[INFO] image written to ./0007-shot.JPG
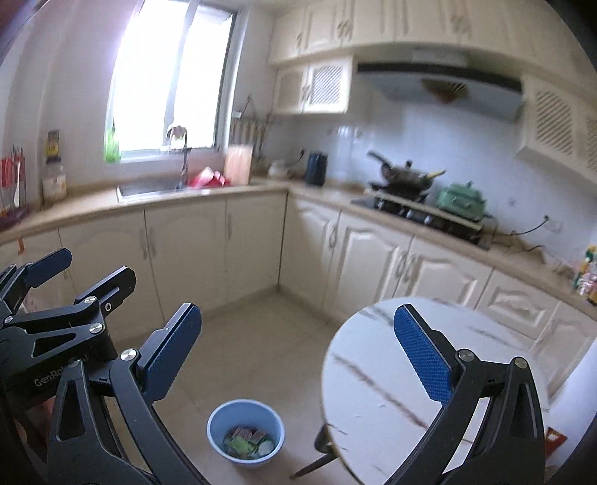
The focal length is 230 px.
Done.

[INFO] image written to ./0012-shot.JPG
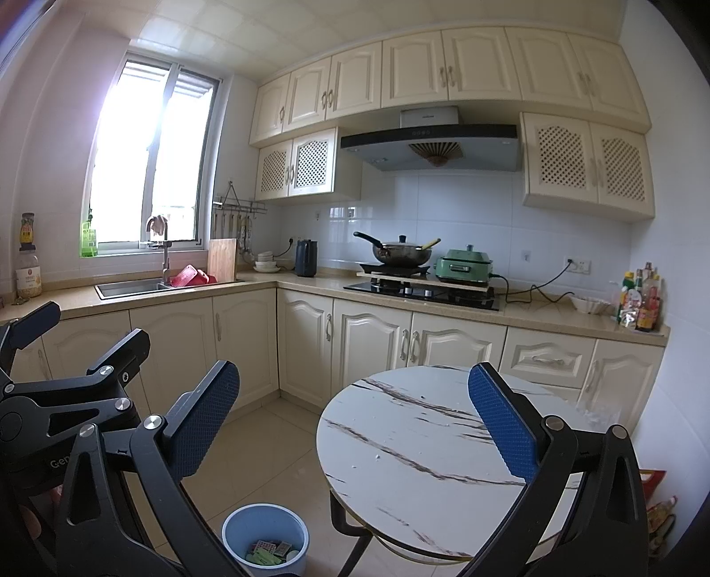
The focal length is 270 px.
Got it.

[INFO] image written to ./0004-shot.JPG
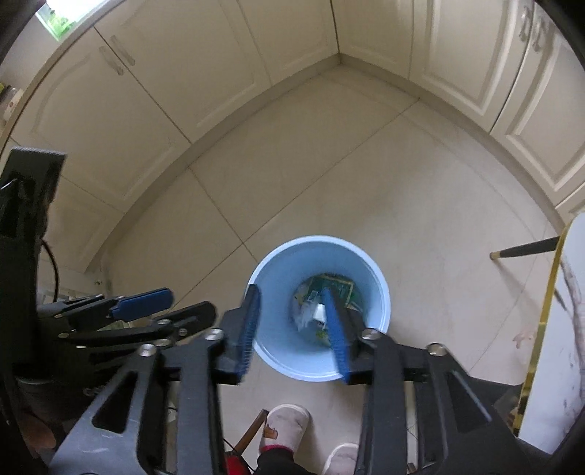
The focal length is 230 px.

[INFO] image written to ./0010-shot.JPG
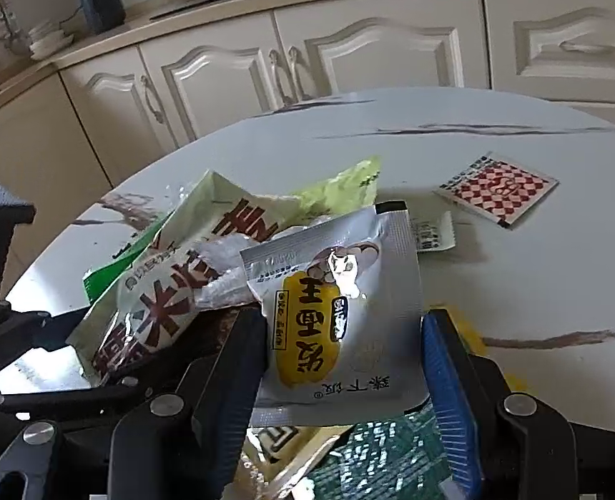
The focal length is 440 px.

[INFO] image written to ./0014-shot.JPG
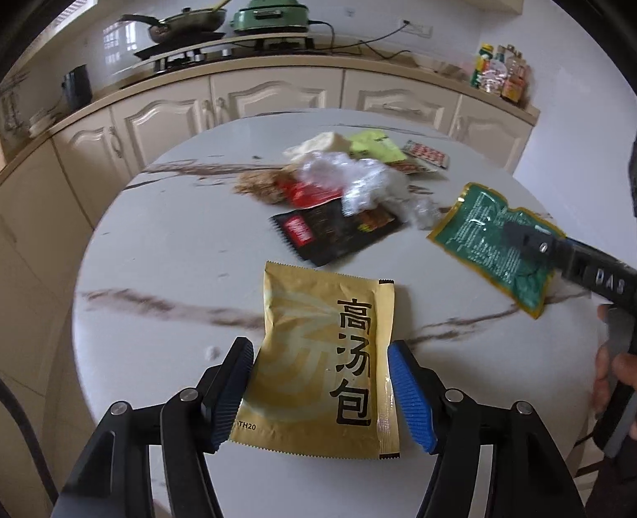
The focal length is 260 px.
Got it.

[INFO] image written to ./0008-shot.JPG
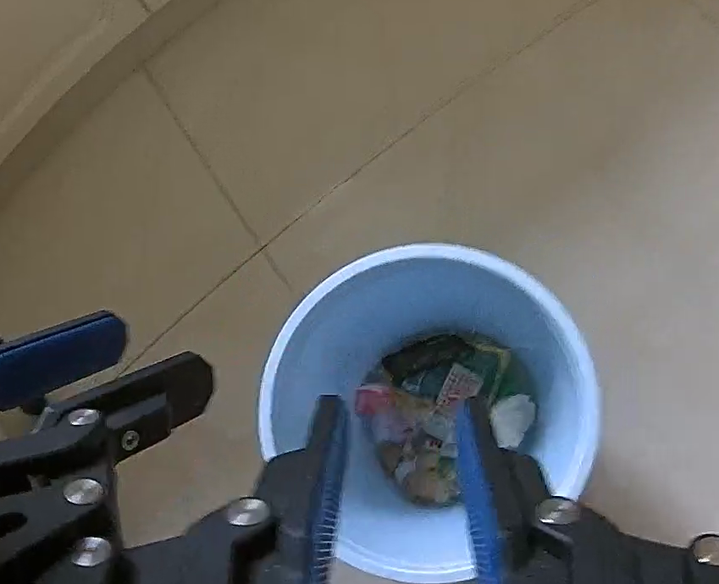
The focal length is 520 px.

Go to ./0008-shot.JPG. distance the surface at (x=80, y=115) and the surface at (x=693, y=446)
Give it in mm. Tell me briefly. About 1102 millimeters apart.
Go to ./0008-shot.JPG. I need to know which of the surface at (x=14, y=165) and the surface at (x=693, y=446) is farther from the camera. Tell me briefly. The surface at (x=14, y=165) is the more distant one.
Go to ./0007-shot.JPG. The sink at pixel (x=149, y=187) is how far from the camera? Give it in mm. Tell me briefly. 1226 millimeters.
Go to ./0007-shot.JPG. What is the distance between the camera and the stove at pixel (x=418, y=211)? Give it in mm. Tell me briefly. It's roughly 1029 millimeters from the lens.
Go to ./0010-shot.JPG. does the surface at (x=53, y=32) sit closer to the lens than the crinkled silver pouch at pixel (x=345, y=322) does no
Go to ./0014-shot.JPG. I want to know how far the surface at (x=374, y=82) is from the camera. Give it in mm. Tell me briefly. Maybe 687 millimeters.
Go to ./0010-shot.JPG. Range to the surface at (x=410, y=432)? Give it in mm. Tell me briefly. The camera is 146 millimeters from the surface at (x=410, y=432).
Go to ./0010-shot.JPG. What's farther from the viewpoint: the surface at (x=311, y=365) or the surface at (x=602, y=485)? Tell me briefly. The surface at (x=311, y=365), I'd say.
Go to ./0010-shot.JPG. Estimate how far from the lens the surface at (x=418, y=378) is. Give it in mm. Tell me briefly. I'd say 115 millimeters.
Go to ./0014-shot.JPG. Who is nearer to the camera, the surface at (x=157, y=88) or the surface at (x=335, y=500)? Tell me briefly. I'd say the surface at (x=335, y=500).
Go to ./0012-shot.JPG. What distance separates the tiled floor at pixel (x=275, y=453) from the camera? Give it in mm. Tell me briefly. Approximately 1173 millimeters.
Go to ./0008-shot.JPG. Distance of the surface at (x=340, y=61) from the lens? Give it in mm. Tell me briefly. Roughly 709 millimeters from the viewpoint.
